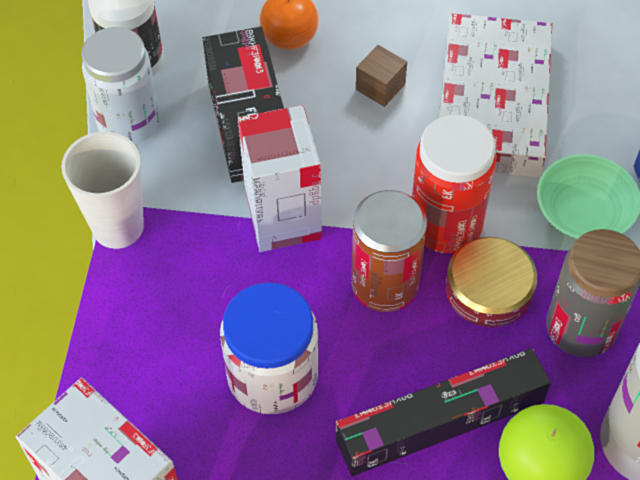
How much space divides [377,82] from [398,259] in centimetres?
26.6

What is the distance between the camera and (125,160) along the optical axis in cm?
120.6

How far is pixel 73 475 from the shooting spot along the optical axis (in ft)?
3.153

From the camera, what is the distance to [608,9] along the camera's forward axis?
4.617ft

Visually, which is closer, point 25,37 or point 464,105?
point 464,105

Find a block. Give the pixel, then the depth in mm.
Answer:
(381, 75), 1311 mm

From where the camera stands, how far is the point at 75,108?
222.5cm

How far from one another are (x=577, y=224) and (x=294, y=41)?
359 mm

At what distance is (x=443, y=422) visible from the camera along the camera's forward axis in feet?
3.609

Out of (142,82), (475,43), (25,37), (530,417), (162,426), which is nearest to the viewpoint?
(530,417)

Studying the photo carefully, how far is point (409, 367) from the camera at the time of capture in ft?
3.868

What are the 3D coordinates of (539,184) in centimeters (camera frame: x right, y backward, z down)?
(21.9, -125.2, -5.5)

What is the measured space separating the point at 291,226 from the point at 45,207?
39.41 inches

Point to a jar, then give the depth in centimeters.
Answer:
(454, 180), 113.3 centimeters

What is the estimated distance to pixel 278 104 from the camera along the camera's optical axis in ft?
4.077

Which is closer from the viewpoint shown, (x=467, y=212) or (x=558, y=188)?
(x=467, y=212)

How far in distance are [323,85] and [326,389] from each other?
0.359 meters

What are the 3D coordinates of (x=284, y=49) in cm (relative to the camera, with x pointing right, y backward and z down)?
(-3.9, -138.0, -21.0)

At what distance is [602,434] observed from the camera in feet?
3.717
